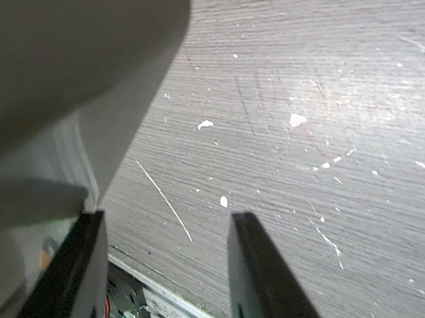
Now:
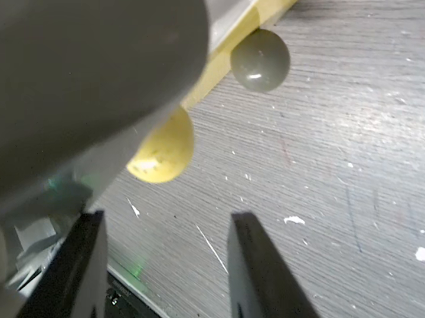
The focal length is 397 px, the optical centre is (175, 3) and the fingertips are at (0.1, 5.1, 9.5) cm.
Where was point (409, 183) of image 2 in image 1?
[276, 57]
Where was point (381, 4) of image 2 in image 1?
out of view
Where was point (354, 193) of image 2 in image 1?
[242, 81]
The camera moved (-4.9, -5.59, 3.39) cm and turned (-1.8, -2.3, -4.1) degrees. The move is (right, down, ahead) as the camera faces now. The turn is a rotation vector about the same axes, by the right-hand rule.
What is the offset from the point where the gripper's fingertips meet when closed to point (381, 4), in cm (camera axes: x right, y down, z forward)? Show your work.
In image 1: out of view, so can't triangulate
Estimated depth ~ 18.0 cm
Right of the camera = (x - centre x) * depth / focal length = (381 - 175) * 18.0 / 397 = 9.3 cm
Down from the camera = (y - centre y) * depth / focal length = (4 - 3) * 18.0 / 397 = 0.0 cm
From the fingertips = (right, down, depth) - fingertips = (9.3, 0.0, 18.0) - (0.1, 5.1, 9.5) = (9.2, -5.1, 8.5) cm
Between the fingers? no
